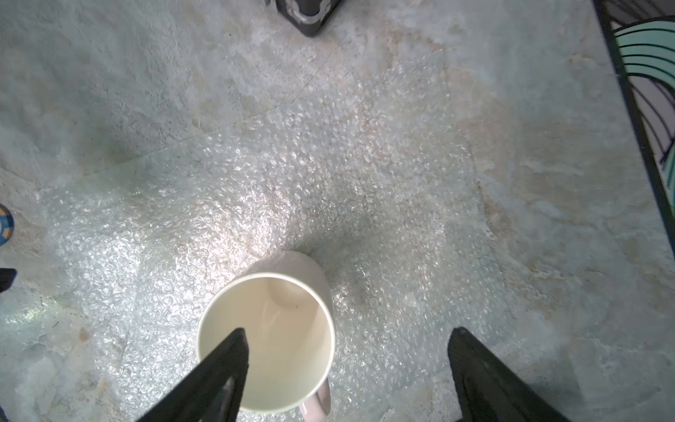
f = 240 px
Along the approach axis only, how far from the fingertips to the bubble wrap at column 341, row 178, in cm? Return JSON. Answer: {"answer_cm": 17}
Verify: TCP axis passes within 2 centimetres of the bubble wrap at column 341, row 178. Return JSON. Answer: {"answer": true}
